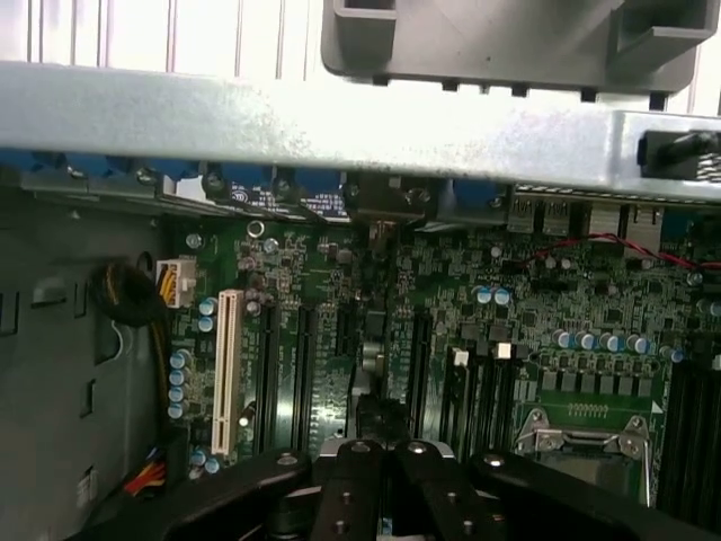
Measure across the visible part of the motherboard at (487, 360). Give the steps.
Real span ≈ 27.4 cm
Opposite edges: (172, 342), (672, 372)
Apparent span = sqrt((672 - 172)^2 + (372 - 342)^2) = 501 px
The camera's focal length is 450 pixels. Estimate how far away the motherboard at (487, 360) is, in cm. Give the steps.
Depth = focal length * real span / apparent span = 450 * 27.4 / 501 = 24.6 cm
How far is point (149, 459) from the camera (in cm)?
21.8
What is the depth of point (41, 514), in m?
0.162
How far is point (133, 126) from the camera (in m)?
0.086
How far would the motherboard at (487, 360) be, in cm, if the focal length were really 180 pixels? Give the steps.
Depth = focal length * real span / apparent span = 180 * 27.4 / 501 = 9.8 cm
